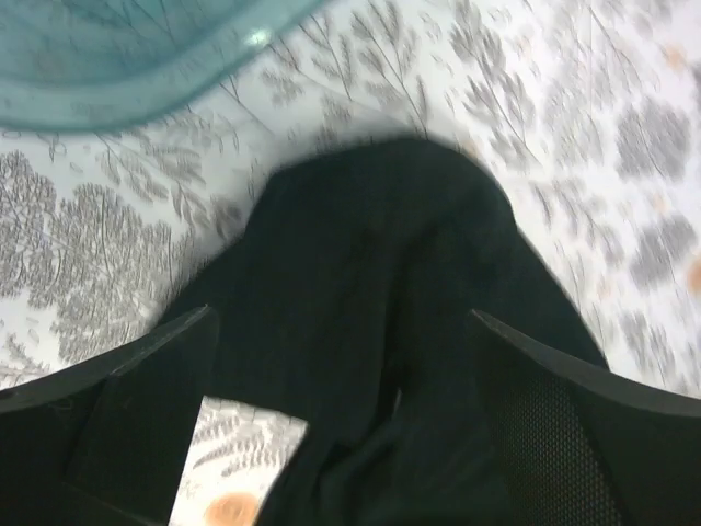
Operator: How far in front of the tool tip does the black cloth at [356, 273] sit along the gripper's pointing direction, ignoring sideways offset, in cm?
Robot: That'd be 8.1 centimeters.
